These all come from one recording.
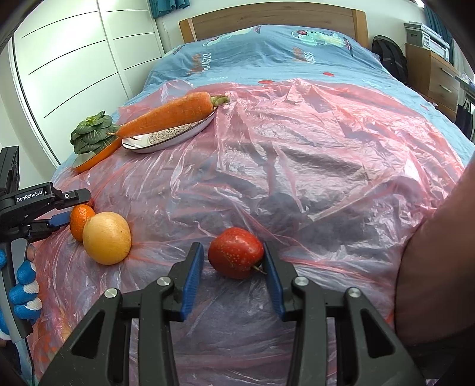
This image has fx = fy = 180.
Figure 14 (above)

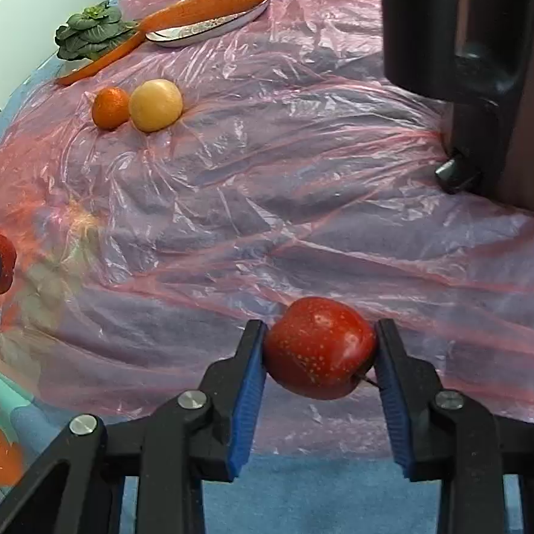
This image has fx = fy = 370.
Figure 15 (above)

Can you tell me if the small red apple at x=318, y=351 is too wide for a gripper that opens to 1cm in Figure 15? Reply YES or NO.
YES.
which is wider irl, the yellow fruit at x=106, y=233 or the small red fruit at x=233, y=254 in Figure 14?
The yellow fruit.
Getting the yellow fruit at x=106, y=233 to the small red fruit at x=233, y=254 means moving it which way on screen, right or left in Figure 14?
Right.
